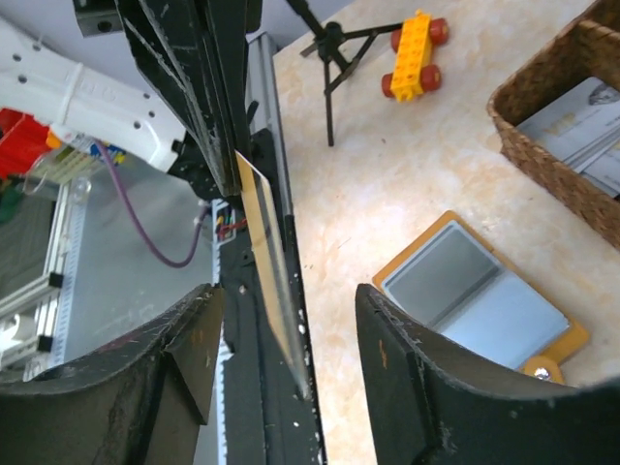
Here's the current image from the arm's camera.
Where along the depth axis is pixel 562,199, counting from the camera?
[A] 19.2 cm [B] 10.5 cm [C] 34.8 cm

C

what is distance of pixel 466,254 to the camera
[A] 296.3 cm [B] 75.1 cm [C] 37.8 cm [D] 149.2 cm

C

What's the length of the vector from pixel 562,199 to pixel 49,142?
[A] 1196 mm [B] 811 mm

B

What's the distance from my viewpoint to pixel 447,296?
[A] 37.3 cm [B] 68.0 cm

A

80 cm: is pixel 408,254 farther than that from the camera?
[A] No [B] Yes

A

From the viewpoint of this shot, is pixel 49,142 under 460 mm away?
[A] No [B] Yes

A

